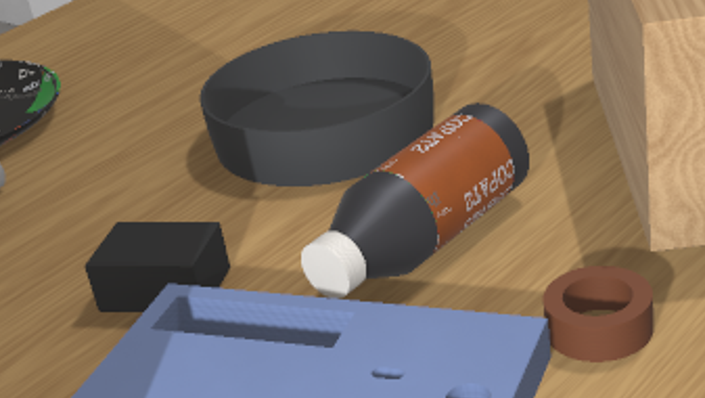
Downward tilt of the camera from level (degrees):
29°
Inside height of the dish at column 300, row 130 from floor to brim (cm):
3.1cm
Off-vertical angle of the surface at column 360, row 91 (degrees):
90°
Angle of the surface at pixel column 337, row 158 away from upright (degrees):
4°
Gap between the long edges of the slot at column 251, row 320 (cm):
2.7cm
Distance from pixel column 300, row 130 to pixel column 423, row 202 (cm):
12.4cm
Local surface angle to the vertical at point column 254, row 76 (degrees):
3°
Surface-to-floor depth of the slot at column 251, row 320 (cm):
1.8cm
